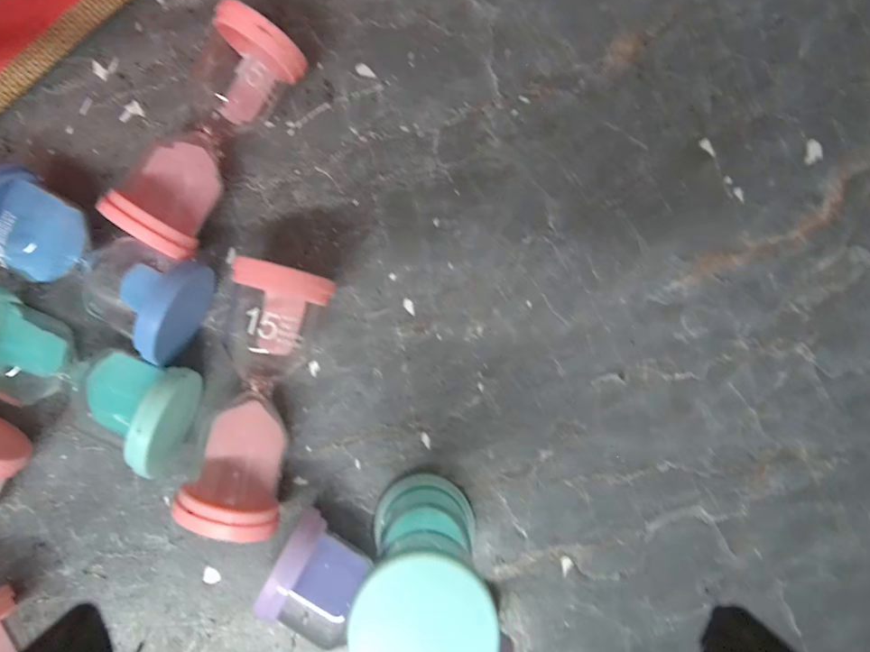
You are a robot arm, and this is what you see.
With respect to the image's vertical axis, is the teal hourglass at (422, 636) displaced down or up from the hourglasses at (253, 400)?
down
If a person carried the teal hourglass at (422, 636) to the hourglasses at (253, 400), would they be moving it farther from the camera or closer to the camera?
farther
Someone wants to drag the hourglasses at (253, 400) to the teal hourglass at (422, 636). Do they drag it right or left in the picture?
right
